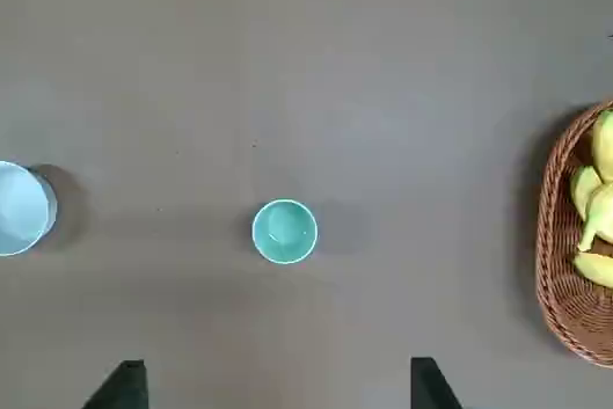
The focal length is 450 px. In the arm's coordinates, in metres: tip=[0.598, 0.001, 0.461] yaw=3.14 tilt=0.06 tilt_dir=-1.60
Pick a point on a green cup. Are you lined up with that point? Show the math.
Green cup: at (284, 226)
Spot straight below the gripper: (301, 227)
Error right in the picture ≈ -0.023 m
Error up in the picture ≈ 0.001 m
Picture right, in the arm's axes = (cos(yaw), sin(yaw)) = (cos(3.14), sin(3.14)) = (-1.000, 0.002)
Picture up, in the arm's axes = (-sin(yaw), cos(yaw)) = (-0.002, -1.000)
Move = error right * picture right + error up * picture up = -0.023 * (-1.000, 0.002) + 0.001 * (-0.002, -1.000) = (0.023, -0.001) m
New position = tip + move = (0.598, 0.001) + (0.023, -0.001) = (0.621, 0.000) m
Distance to move = sqrt(0.023^2 + (-0.001)^2) = 0.023 m
Lined up (within 0.02 m)? 0.023 >= 0.02, so no
